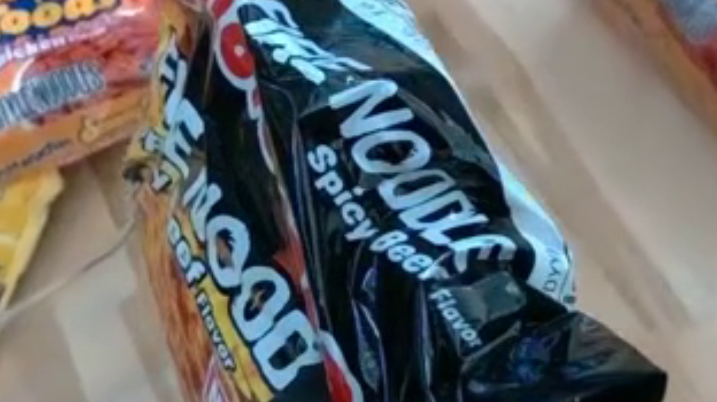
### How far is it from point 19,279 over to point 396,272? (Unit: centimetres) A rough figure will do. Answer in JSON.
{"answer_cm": 30}

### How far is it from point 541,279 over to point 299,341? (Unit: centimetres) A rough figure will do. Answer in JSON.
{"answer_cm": 4}

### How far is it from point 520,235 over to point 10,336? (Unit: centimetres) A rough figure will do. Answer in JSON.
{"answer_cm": 31}

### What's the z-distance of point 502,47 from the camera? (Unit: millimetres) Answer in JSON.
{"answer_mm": 319}

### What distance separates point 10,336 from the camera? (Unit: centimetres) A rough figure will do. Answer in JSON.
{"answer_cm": 35}

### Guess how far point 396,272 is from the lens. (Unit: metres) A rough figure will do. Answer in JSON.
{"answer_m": 0.09}

